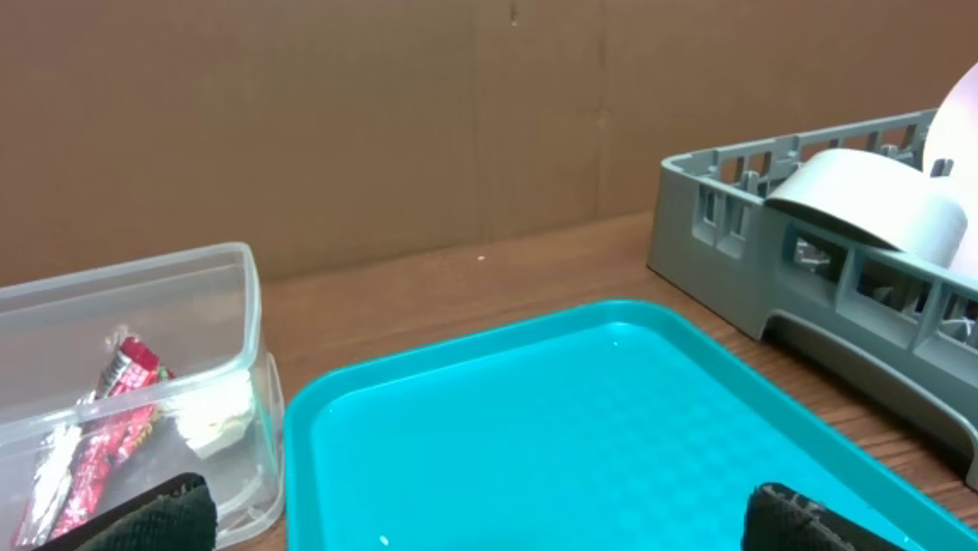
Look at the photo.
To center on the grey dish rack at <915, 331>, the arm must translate right.
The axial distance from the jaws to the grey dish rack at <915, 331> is 20.6 centimeters.
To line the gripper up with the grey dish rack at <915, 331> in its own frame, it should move 24.8 centimeters right and 7.7 centimeters down.
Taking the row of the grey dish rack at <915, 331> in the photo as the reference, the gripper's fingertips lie below it.
